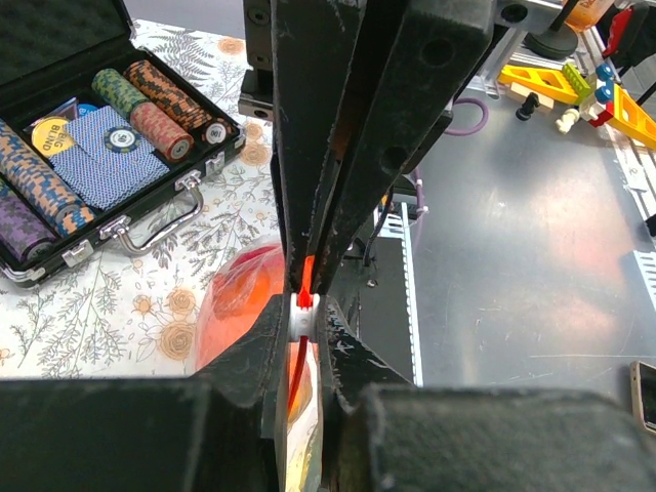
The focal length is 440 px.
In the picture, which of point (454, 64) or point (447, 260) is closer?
point (454, 64)

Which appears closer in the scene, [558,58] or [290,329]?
[290,329]

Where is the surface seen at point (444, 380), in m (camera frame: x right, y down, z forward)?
(0.124, 0.144, 0.473)

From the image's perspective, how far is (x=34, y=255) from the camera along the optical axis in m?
0.41

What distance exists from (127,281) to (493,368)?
407mm

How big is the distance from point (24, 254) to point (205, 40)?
0.43m

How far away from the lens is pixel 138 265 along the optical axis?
462 mm

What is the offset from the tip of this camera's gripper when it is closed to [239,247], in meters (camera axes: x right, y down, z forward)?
(-0.093, -0.018, 0.351)

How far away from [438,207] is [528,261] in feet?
0.44

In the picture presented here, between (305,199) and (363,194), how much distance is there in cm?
1.8

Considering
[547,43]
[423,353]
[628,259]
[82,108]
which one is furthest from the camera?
[547,43]

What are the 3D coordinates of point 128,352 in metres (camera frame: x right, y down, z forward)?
(-0.193, 0.103, 0.415)

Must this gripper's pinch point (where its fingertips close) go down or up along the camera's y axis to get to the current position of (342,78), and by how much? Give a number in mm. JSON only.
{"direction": "up", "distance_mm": 62}

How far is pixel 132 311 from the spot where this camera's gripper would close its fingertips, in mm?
347

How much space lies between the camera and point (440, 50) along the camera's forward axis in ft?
0.34

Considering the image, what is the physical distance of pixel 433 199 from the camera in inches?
23.70

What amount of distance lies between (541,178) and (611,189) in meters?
0.12

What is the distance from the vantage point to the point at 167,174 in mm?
479

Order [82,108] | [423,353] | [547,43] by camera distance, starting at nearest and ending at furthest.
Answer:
1. [423,353]
2. [82,108]
3. [547,43]

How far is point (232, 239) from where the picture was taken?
50.3 cm

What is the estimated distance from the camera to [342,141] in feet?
0.42

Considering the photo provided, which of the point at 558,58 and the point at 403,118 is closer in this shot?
the point at 403,118

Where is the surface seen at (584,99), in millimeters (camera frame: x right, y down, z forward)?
(420, -239, 736)

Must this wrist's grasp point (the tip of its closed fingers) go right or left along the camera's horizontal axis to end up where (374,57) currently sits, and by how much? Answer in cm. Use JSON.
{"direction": "right", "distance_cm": 2.0}

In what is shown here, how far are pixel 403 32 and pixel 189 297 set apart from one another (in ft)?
1.33

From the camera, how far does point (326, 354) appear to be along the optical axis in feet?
0.31

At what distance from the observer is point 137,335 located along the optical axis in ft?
1.39
